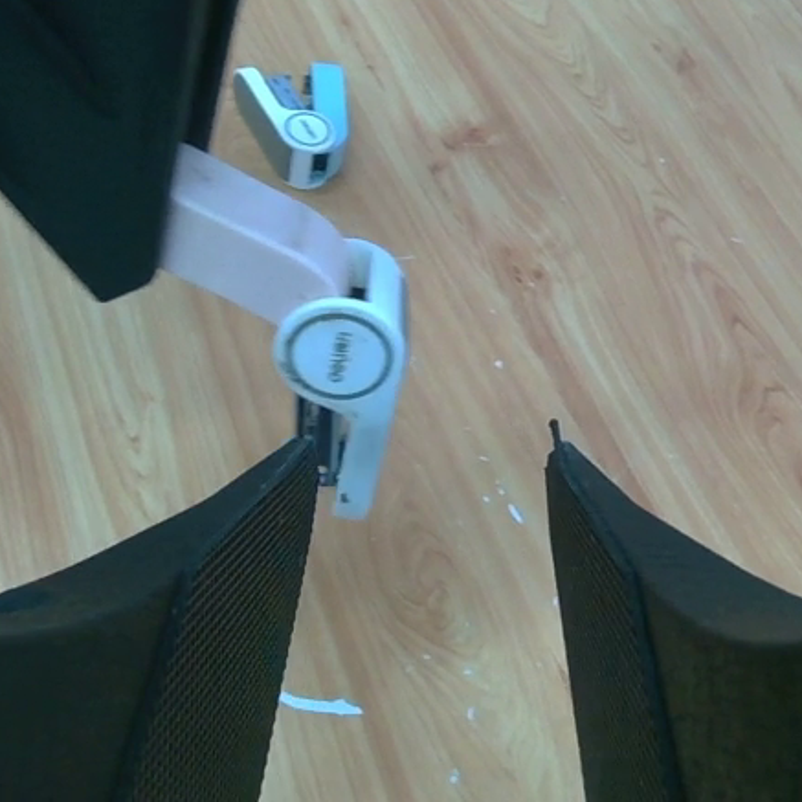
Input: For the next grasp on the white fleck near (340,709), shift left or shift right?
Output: left
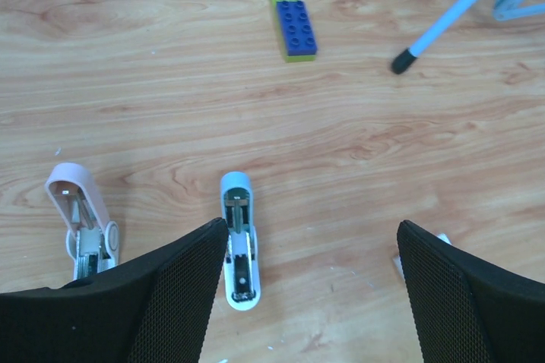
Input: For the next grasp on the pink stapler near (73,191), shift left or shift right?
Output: left
